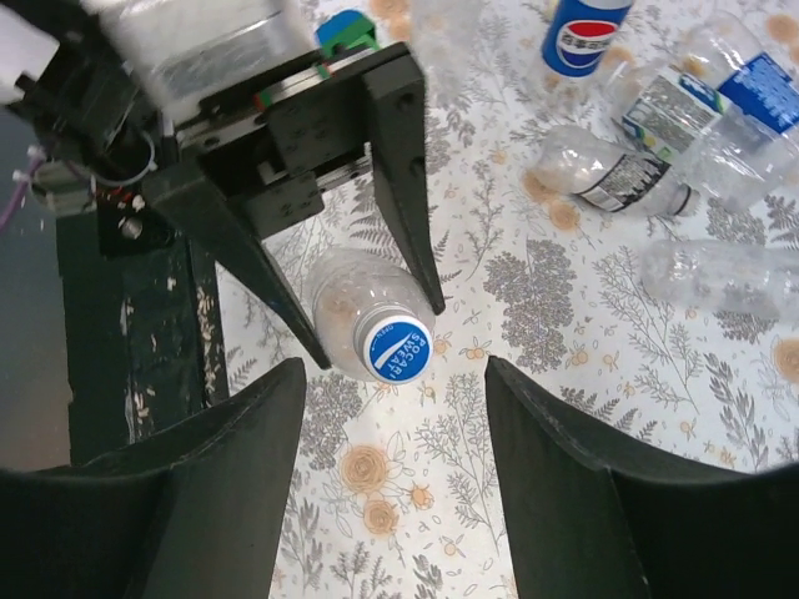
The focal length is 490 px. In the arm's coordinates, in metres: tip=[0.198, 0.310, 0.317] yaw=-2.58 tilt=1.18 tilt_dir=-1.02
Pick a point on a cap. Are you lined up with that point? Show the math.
Cap: pixel (392, 340)
Spot straight below the gripper: (394, 391)
Error right in the picture ≈ -0.001 m
Error up in the picture ≈ 0.019 m
Picture right, in the arm's axes = (cos(yaw), sin(yaw)) = (cos(-2.58), sin(-2.58)) = (-0.846, -0.533)
Picture up, in the arm's axes = (-sin(yaw), cos(yaw)) = (0.533, -0.846)
Move = error right · picture right + error up · picture up = -0.001 · (-0.846, -0.533) + 0.019 · (0.533, -0.846) = (0.011, -0.016) m
Goal = tip + move = (0.198, 0.310) + (0.011, -0.016) = (0.209, 0.294) m
Distance to move = √(0.011² + (-0.016)²) = 0.019 m
Lined up (within 0.02 m)? 0.019 < 0.02, so yes
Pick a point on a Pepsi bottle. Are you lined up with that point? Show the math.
Pepsi bottle: pixel (583, 28)
Spot straight below the gripper: (394, 391)
Error right in the picture ≈ 0.158 m
Error up in the picture ≈ 0.318 m
Picture right, in the arm's axes = (cos(yaw), sin(yaw)) = (cos(-2.58), sin(-2.58)) = (-0.846, -0.533)
Picture up, in the arm's axes = (-sin(yaw), cos(yaw)) = (0.533, -0.846)
Move = error right · picture right + error up · picture up = 0.158 · (-0.846, -0.533) + 0.318 · (0.533, -0.846) = (0.036, -0.353) m
Goal = tip + move = (0.198, 0.310) + (0.036, -0.353) = (0.234, -0.043) m
Distance to move = √(0.036² + (-0.353)²) = 0.355 m
Lined up (within 0.02 m)? 0.355 ≥ 0.02, so no
